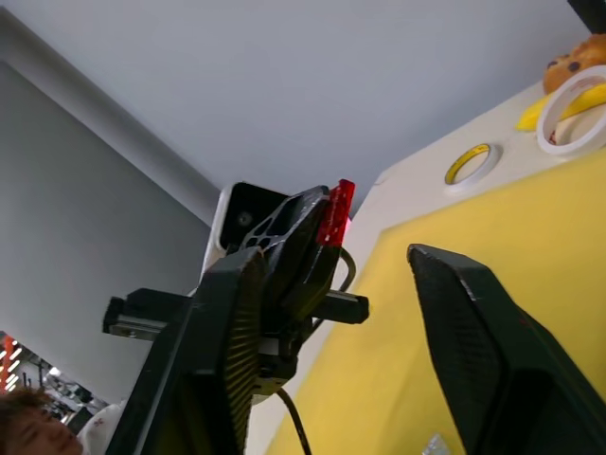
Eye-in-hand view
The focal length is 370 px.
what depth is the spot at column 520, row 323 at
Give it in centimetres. 6.4 cm
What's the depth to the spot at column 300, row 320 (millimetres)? 129 mm
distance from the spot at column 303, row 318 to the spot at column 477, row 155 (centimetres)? 47.1 cm
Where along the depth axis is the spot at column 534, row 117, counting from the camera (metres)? 0.427 m
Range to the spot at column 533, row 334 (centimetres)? 6.3 cm
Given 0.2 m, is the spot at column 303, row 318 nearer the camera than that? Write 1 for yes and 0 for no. 1
